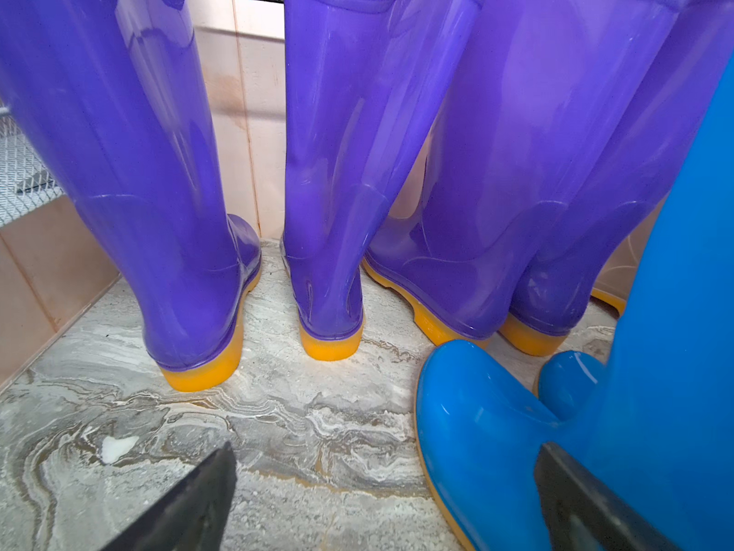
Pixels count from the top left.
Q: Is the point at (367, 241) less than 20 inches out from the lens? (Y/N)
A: Y
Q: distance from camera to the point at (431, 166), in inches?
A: about 10.6 inches
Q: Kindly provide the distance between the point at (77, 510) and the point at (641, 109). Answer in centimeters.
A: about 40.0 centimeters
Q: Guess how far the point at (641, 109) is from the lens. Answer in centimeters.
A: about 18.2 centimeters
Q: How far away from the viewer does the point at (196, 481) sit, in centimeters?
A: about 7.9 centimeters
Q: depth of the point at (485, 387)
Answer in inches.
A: about 8.1 inches
